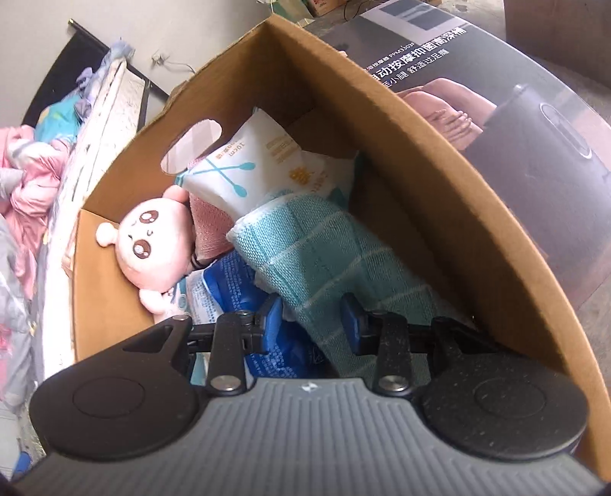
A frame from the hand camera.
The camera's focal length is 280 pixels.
Input: Judging from the image, how far is the white cotton-swab pack near <264, 168> from the pink cloth near <212, 228>?
Output: around 6.9 centimetres
Input: how far away is the teal knitted cloth near <316, 248> from the pink plush doll near <152, 244>
Output: around 17.2 centimetres
Input: By what amount is the pink plush doll near <152, 244> deeper than the teal knitted cloth near <316, 248>?
Output: around 8.3 centimetres
Input: Distance from the surface at <472, 105> to the surface at <507, 156>?
Output: around 7.7 centimetres
Input: what depth is the white cotton-swab pack near <264, 168> at
Output: around 19.8 centimetres
